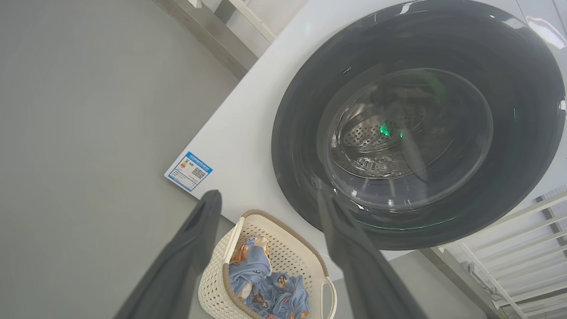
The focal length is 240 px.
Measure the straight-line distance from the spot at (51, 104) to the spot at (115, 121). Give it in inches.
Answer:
5.0 inches.
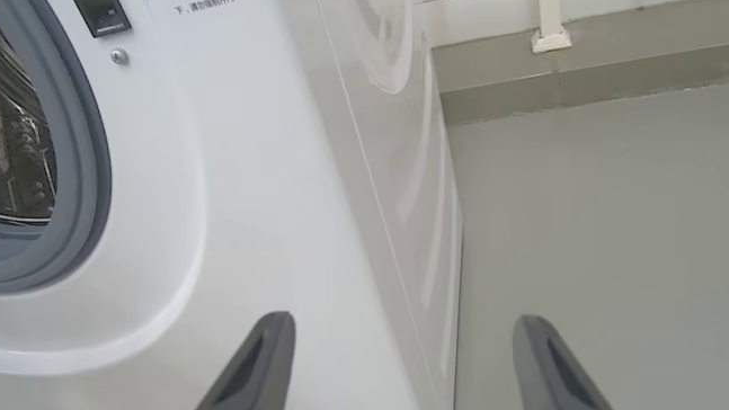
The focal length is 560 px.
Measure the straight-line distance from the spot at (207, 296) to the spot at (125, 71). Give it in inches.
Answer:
5.9 inches.
